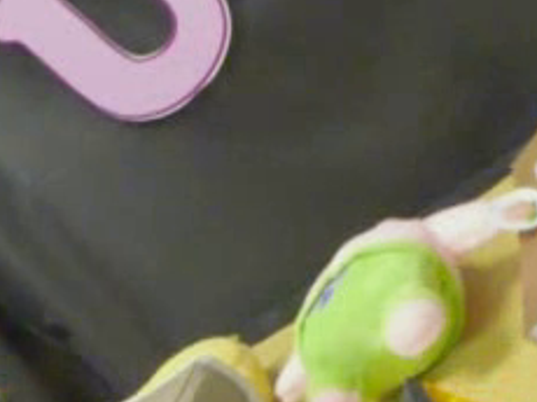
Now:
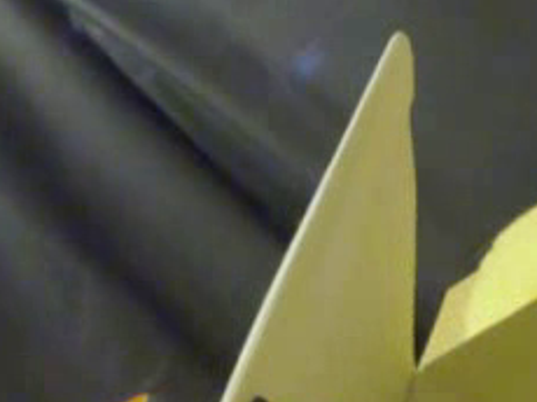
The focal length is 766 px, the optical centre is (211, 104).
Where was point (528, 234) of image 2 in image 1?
[174, 366]
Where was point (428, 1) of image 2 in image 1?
[160, 148]
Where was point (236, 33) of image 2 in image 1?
out of view
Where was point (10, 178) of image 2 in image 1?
out of view
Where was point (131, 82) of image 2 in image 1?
out of view
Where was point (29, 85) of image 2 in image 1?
out of view
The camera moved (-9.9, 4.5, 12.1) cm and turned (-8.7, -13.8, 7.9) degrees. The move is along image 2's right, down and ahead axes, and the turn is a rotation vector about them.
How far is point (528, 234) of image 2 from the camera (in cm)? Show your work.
Same point in image 1: (174, 366)
Lens distortion: too large to triangulate
Depth by eye ≈ 61.3 cm
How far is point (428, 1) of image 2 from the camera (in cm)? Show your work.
Same point in image 1: (160, 148)
Lens distortion: too large to triangulate
Depth by eye ≈ 94.0 cm
